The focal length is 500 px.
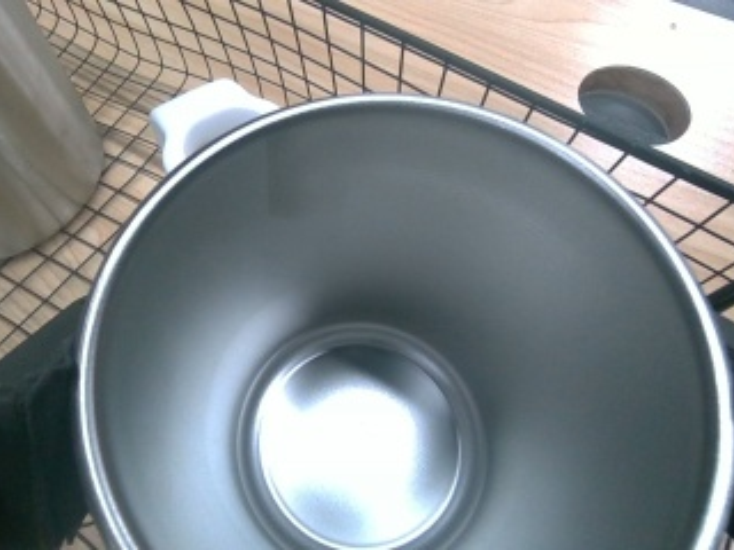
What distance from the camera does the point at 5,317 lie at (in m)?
0.171

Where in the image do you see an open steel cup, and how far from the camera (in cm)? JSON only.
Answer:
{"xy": [397, 379], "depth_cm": 11.7}

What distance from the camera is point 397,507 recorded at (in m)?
0.106

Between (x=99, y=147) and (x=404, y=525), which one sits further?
(x=99, y=147)

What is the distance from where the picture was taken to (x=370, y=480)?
0.108 meters

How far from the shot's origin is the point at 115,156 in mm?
203

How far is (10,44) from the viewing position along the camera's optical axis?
5.54 inches

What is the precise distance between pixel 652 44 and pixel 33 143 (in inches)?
11.07

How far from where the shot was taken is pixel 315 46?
0.795 feet

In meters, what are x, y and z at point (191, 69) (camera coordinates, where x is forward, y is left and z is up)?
(0.231, 0.084, 0.098)

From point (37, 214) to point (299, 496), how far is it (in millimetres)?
144

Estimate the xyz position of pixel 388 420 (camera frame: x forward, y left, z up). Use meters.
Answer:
(0.114, -0.005, -0.033)

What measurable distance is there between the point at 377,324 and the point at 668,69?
226 millimetres

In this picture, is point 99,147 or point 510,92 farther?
point 99,147

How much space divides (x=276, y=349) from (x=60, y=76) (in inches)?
5.31

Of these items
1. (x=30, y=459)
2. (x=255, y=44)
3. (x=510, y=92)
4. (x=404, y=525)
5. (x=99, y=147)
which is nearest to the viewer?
(x=30, y=459)

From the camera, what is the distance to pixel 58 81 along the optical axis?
16.4cm

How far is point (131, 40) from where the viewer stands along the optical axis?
238 millimetres
